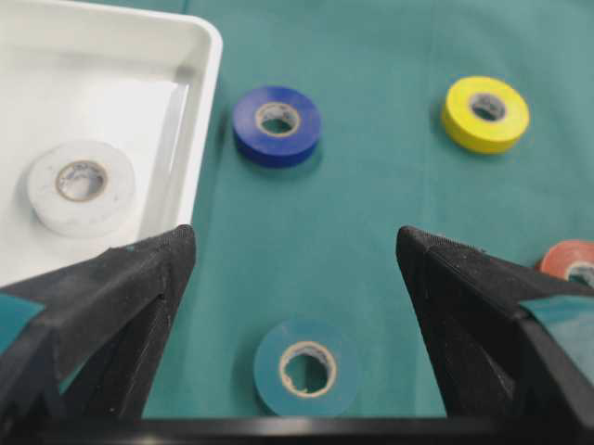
dist point [406, 84] to point [260, 16]?
[a] 0.05 metres
[b] 0.08 metres
[c] 0.16 metres
[d] 0.02 metres
[c]
Tell me: point [260, 16] or point [456, 195], which is nearer the camera?
[a] point [456, 195]
[b] point [260, 16]
[a]
What's the z-distance of point [273, 253] from the camera?
[a] 0.10 metres
[b] 0.45 metres
[c] 0.95 metres
[d] 0.21 metres
[b]
Compute the depth of point [406, 84] in camera coordinates.
[a] 0.55 metres
[b] 0.31 metres
[a]
Estimate the camera's range to point [276, 290].
[a] 1.14 metres
[b] 0.70 metres
[c] 0.43 metres
[c]
